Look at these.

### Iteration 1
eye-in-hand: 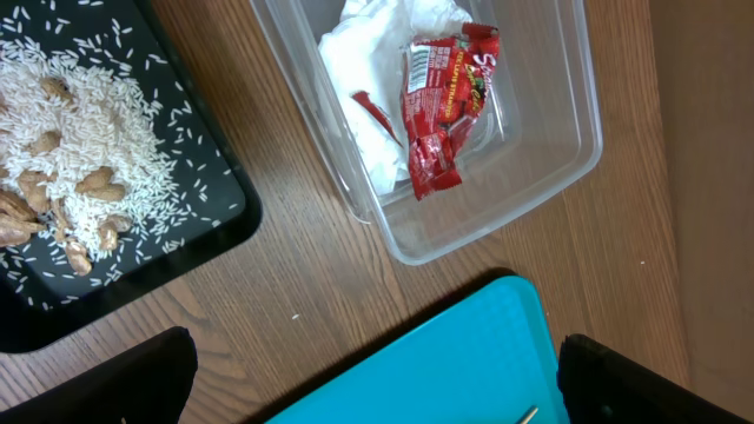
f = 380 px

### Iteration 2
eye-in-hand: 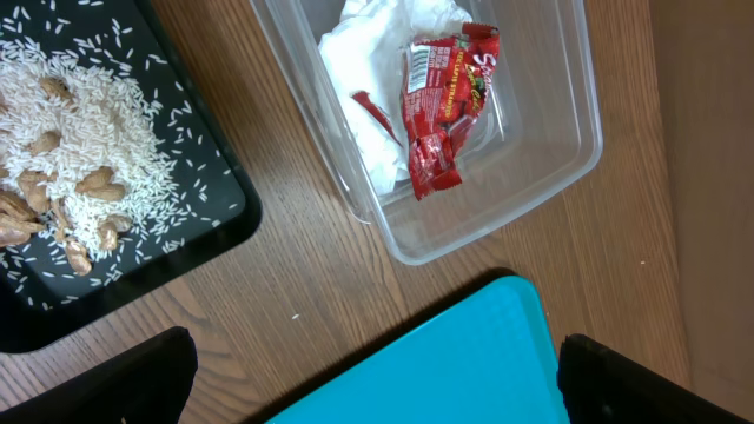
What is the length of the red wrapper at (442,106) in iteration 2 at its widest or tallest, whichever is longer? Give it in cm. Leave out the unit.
12.3
